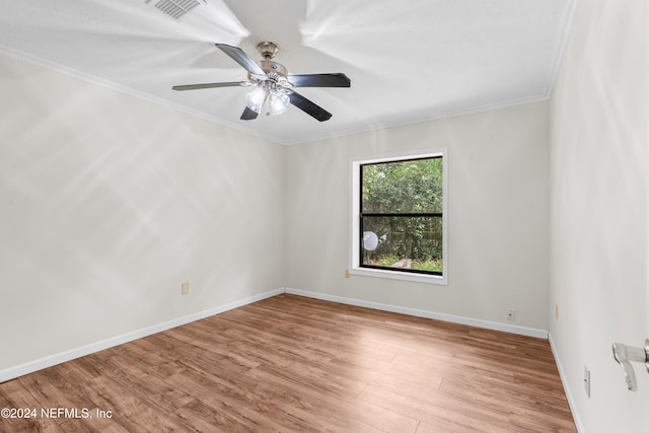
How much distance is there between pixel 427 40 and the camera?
205 cm

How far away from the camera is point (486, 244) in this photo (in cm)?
323

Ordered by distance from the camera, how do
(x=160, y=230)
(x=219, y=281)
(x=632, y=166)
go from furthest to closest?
(x=219, y=281) → (x=160, y=230) → (x=632, y=166)

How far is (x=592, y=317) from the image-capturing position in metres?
1.42

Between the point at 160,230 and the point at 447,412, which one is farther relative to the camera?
the point at 160,230

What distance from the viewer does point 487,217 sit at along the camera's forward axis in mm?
3229

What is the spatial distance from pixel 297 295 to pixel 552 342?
305 centimetres

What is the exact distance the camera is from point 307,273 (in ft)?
14.8

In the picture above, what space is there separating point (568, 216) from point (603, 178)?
0.85 meters

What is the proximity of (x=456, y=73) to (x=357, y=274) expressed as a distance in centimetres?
257

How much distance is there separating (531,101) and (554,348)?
2.28 m

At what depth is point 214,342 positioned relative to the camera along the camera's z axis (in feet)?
9.49

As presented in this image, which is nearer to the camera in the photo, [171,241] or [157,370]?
[157,370]

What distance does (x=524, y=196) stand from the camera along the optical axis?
3.03 metres

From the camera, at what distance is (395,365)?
2.44 meters

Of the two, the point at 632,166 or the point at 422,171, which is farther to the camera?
the point at 422,171

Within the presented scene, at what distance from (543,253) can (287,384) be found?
2.63 m

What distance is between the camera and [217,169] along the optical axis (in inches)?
146

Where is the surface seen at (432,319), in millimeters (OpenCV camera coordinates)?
(1234, 1182, 3492)

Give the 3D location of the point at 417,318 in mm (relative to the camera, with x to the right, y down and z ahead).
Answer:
(1072, 1184, 3533)

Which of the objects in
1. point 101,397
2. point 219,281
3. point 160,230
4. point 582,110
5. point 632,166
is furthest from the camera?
point 219,281

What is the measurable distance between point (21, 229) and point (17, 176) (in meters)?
0.39

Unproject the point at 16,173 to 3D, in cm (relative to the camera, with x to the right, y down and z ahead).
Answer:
(-227, -31, 226)
